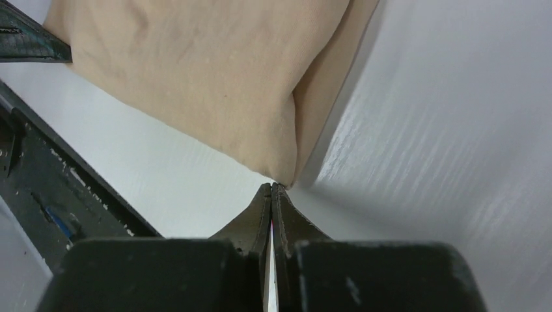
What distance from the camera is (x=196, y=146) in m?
0.193

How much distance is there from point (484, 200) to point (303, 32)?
10.9 cm

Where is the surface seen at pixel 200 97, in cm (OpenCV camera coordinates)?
(-4.7, -3.8, 17.9)

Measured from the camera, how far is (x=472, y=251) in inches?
4.51

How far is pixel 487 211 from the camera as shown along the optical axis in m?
0.112

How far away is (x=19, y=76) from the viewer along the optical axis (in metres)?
0.349

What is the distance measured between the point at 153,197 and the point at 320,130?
5.75 inches

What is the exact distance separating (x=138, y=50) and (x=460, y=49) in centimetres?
20.1

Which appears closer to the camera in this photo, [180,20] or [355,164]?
[355,164]

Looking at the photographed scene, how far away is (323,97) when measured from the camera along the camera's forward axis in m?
0.144

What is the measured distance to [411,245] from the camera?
3.4 cm

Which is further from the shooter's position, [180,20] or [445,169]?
[180,20]

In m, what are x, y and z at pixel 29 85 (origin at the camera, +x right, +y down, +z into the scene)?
(-0.294, -0.086, 0.334)

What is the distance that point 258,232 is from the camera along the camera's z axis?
8.3 cm

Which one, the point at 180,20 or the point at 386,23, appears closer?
the point at 386,23

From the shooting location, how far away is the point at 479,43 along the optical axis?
113mm

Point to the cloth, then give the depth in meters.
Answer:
[208, 78], 0.173 meters

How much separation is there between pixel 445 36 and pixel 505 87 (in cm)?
3.2
